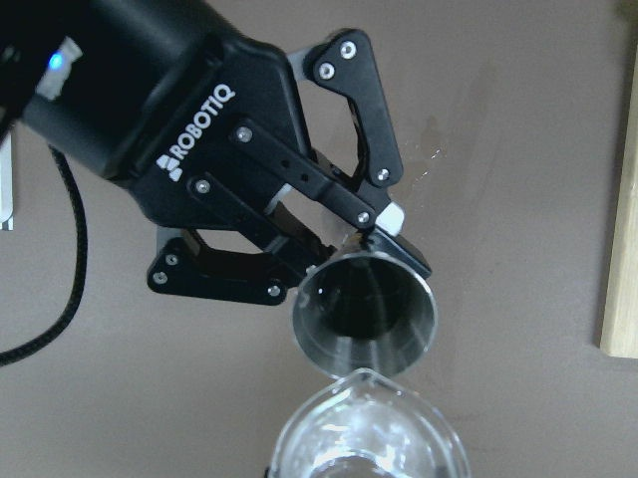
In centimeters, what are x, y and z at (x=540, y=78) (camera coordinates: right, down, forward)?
(18.8, -13.6, 39.2)

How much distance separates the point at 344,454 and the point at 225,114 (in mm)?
122

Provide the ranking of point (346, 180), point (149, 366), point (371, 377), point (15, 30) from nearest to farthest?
point (371, 377) < point (15, 30) < point (346, 180) < point (149, 366)

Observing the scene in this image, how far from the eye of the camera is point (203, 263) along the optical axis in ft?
0.66

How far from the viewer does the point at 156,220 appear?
0.19 meters

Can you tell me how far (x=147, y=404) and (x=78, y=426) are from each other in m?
0.09

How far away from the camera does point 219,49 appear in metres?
0.16

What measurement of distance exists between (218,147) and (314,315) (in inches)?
2.83

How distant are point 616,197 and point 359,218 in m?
0.32

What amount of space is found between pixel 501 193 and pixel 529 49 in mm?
124

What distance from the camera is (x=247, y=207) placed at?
7.07 inches

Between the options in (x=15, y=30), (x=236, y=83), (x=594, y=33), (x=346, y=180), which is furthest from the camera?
(x=594, y=33)

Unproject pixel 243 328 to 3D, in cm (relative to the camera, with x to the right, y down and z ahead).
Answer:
(-7.5, 8.9, 45.4)

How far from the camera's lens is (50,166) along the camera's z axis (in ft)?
1.50

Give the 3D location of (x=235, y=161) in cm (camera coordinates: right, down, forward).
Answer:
(-3.2, -2.9, 17.5)

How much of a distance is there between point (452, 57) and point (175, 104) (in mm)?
309

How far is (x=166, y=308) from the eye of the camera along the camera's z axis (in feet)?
1.51

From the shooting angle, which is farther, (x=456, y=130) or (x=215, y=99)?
(x=456, y=130)

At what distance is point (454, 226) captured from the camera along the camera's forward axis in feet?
1.37

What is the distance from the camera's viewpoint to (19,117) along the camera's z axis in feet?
0.48

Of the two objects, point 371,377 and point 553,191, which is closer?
point 371,377

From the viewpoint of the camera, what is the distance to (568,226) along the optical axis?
1.328 ft
